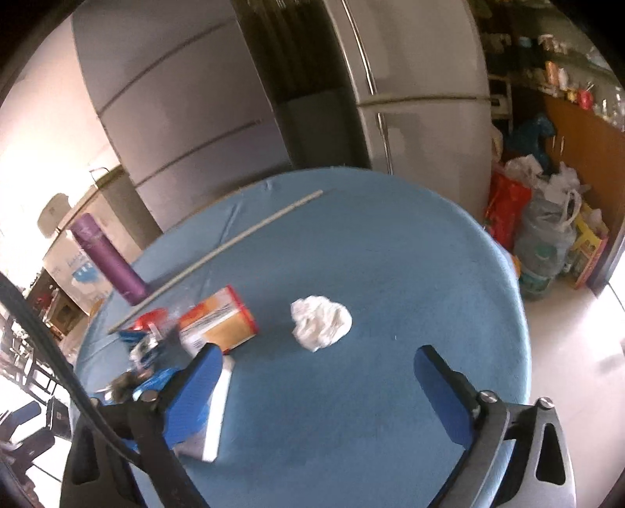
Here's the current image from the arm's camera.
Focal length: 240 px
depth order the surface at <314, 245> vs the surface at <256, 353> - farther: The surface at <314, 245>
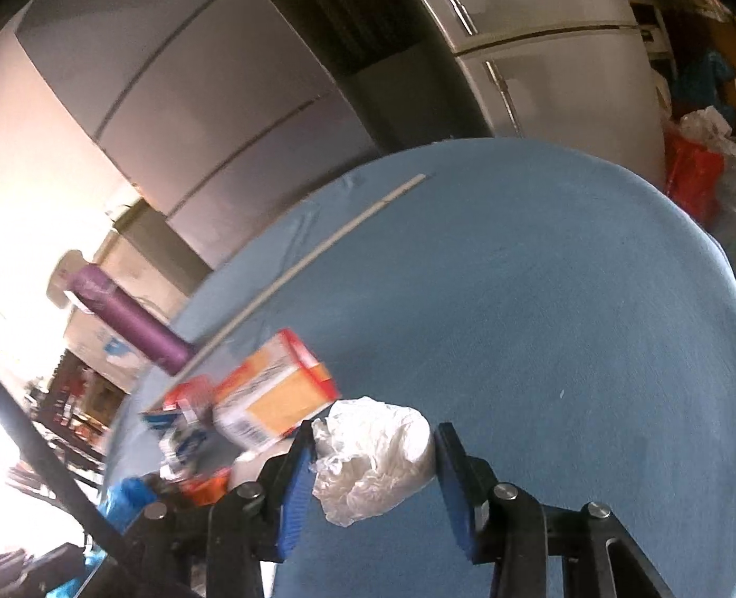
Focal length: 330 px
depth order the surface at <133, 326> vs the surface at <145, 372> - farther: The surface at <145, 372>
